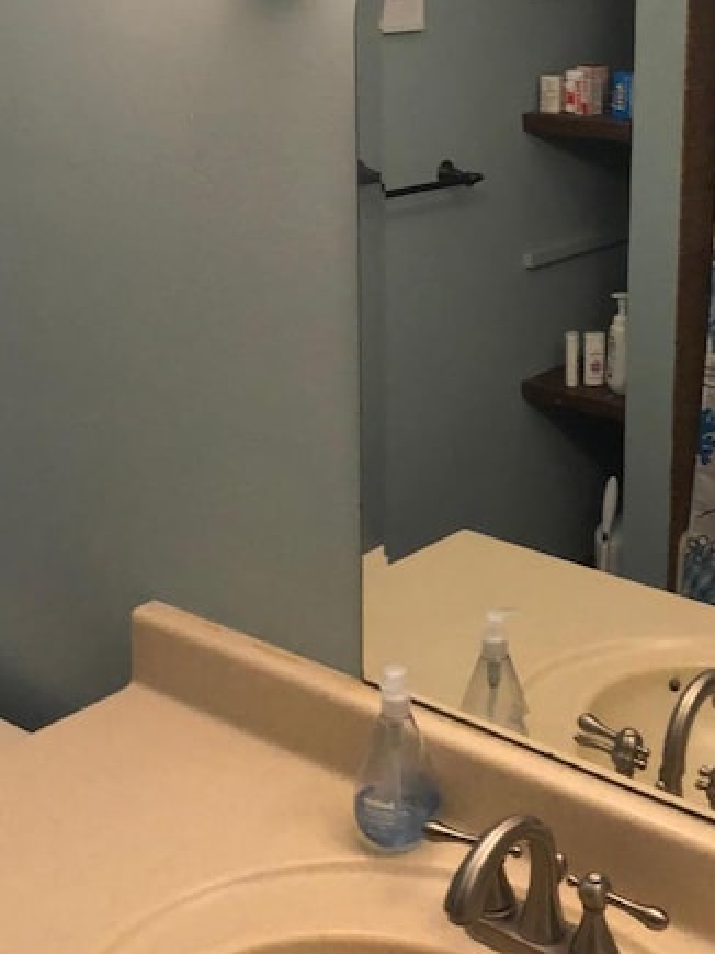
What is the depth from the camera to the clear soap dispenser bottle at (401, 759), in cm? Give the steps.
Edge pixels: (404, 670), (366, 844)
Real size parallel to the image plane ≈ 15.3 cm
Size in pixels = sqrt((404 - 366)^2 + (844 - 670)^2) = 178 px
Focal length ≈ 1540 px
Distance from the camera = focal length * real size / size in pixels = 1540 * 15.3 / 178 = 132.4 cm
